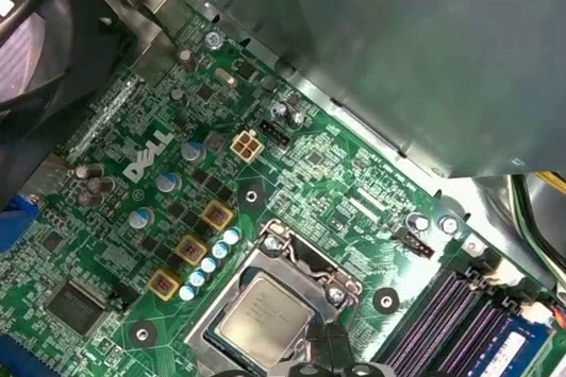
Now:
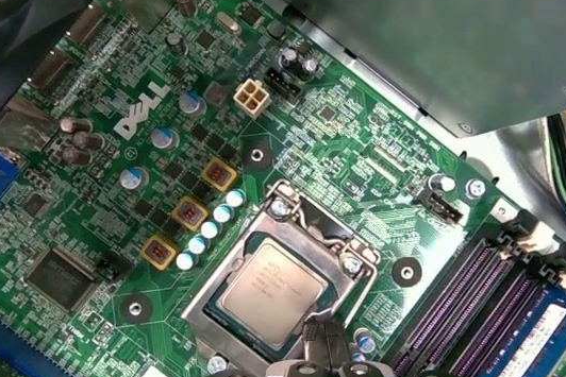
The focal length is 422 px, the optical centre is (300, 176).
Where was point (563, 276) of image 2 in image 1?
[523, 307]
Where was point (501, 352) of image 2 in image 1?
[469, 373]
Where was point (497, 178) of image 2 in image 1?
[468, 214]
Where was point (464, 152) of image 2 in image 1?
[439, 190]
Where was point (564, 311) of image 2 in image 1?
[522, 339]
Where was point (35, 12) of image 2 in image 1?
[61, 92]
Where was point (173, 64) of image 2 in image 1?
[176, 114]
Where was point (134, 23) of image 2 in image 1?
[141, 78]
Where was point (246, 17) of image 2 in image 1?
[241, 72]
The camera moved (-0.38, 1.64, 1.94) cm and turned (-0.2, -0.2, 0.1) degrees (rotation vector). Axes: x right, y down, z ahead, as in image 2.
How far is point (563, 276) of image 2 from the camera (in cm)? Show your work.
In image 1: (523, 307)
Lens distortion: small
Corrected for the turn = (523, 307) rotated by (0.2, 0.2, -0.1) degrees = (525, 305)
Parallax in x = 525 - 563 = -38 px
Pixels from centre = 525 - 300 = 225 px
Depth = (focal length * move right - pixels from centre * move ahead) / parallax = (422 * (-0.38) - 225 * 1.94) / (-38) = (-160.36 - 436.5) / (-38) = -596.86 / (-38) = 15.7 cm
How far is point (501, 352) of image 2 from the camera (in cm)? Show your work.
In image 1: (469, 373)
Lens distortion: small
Corrected for the turn = (469, 373) rotated by (0.2, 0.2, -0.1) degrees = (471, 371)
Parallax in x = 471 - 501 = -30 px
Pixels from centre = 471 - 300 = 171 px
Depth = (focal length * move right - pixels from centre * move ahead) / parallax = (422 * (-0.38) - 171 * 1.94) / (-30) = (-160.36 - 331.74) / (-30) = -492.1 / (-30) = 16.4 cm
